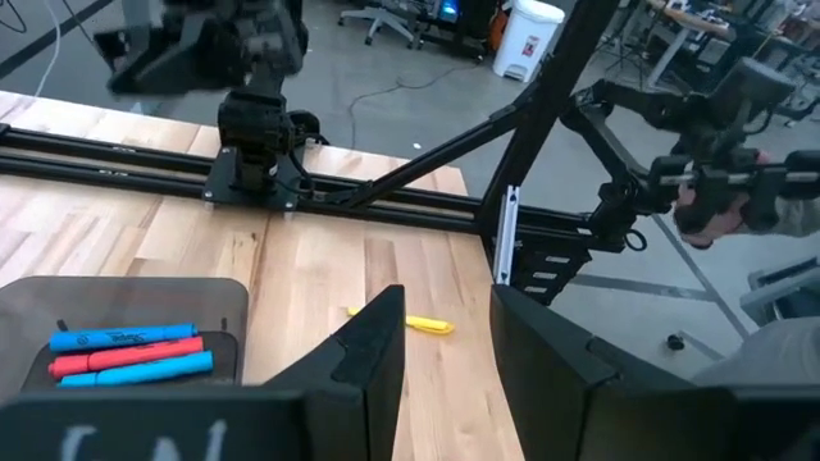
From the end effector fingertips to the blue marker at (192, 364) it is 37.6 centimetres.
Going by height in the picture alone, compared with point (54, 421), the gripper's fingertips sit higher.
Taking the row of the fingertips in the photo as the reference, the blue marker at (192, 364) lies below it.
